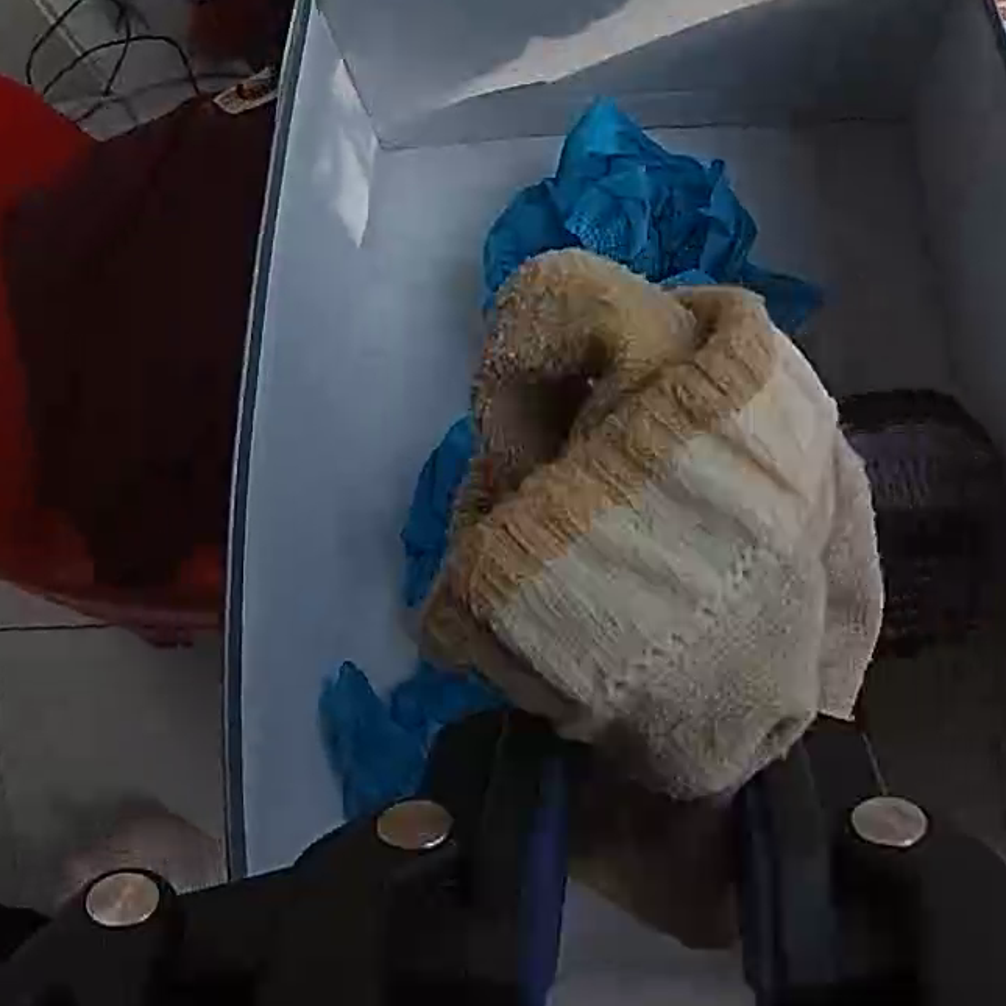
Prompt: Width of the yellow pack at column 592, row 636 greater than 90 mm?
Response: I can't find the yellow pack in this picture.

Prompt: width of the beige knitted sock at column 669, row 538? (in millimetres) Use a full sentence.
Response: The span of the beige knitted sock at column 669, row 538 from edge to edge is 50 mm.

